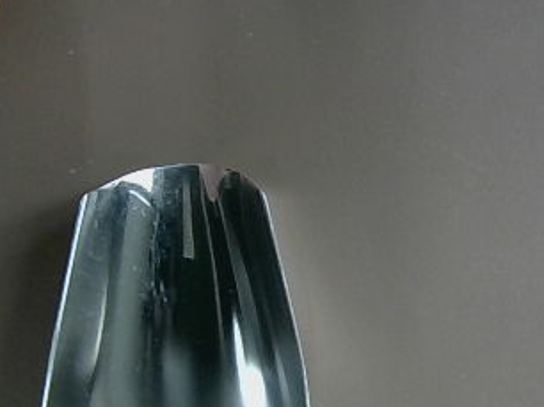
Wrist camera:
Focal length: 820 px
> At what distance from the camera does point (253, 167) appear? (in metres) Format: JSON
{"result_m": 0.340}
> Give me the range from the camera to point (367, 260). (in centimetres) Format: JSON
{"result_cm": 33.5}
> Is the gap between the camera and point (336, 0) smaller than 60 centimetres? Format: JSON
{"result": true}
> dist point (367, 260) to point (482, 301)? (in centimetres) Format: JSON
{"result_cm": 5.1}
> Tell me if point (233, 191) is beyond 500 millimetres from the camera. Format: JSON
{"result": false}
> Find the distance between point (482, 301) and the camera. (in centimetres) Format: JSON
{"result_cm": 32.9}
